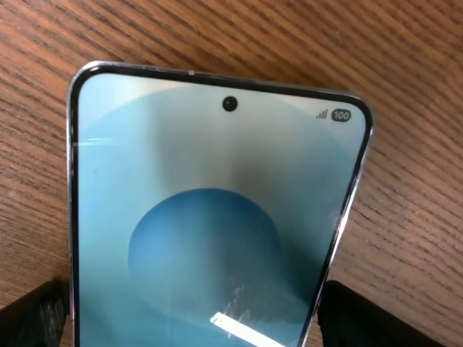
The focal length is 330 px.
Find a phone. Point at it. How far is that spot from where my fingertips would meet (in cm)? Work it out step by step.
Where the fingertips would meet: pixel (191, 298), depth ≈ 9.5 cm
Phone: pixel (216, 157), depth ≈ 7.8 cm
Forward = object depth - fingertip depth = 7.8 - 9.5 = -1.7 cm
Right of the fingertips ≈ 0.6 cm
Down from the fingertips ≈ -4.0 cm
Straight-line distance = √(forward² + right² + down²) = √((-1.7)² + 0.6² + (-4.0)²) = 4.4 cm
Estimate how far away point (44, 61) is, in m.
0.07
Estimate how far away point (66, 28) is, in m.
0.07
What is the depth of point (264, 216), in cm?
8.4
